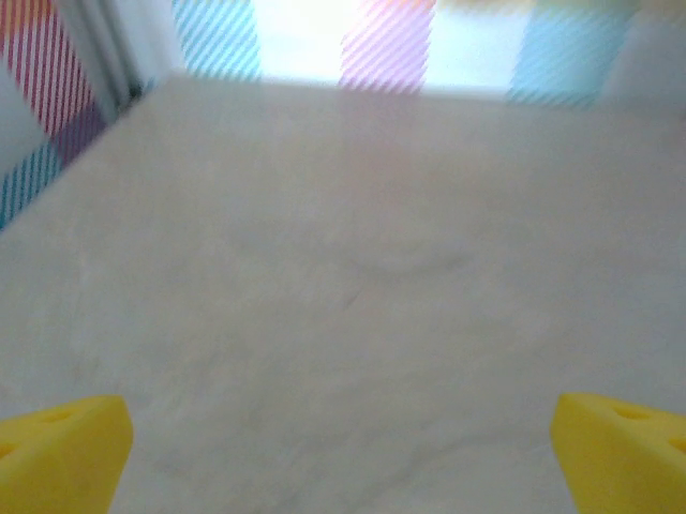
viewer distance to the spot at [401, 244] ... 11 inches
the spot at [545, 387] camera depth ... 8 inches
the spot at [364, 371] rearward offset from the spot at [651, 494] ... 6 inches
